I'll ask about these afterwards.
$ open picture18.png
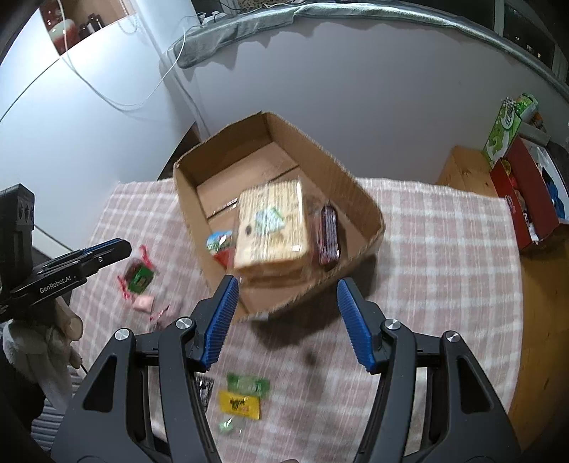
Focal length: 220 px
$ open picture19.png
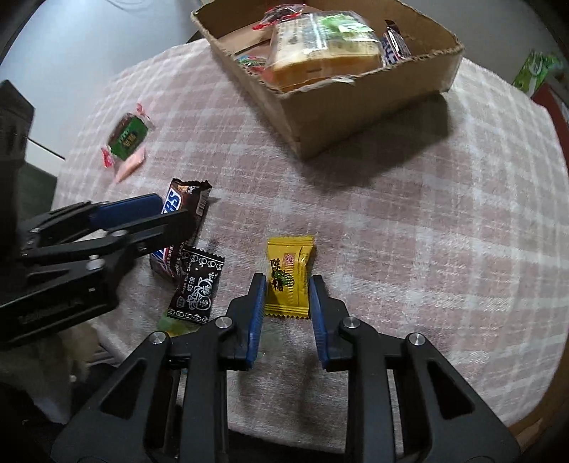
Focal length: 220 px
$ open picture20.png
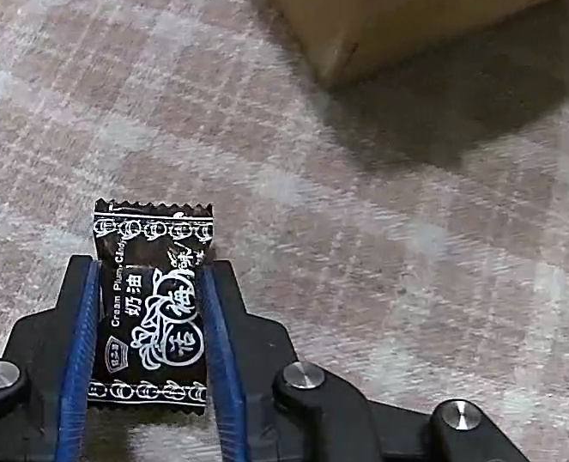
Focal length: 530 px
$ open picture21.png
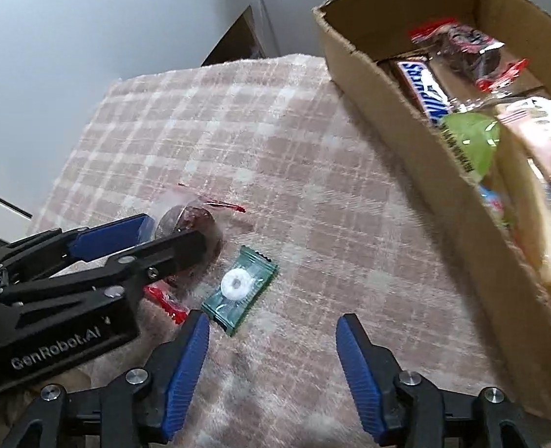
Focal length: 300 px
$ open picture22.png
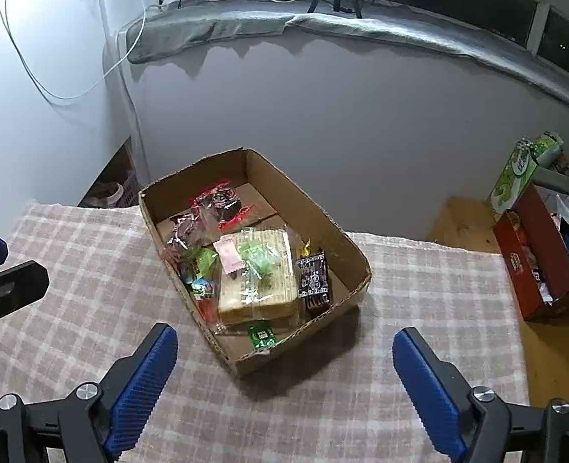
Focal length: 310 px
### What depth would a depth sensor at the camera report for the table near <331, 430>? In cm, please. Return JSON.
{"value_cm": 24.5}

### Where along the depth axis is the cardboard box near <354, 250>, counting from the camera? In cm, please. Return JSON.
{"value_cm": 31.5}

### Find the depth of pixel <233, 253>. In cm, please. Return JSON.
{"value_cm": 32.9}

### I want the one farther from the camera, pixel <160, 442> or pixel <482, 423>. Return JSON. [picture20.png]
{"value": "pixel <160, 442>"}

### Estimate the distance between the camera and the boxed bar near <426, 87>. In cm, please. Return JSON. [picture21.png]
{"value_cm": 14.6}

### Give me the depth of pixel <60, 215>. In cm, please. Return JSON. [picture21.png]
{"value_cm": 25.4}

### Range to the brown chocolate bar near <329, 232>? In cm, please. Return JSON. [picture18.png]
{"value_cm": 21.1}

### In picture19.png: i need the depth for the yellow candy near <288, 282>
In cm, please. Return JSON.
{"value_cm": 11.8}

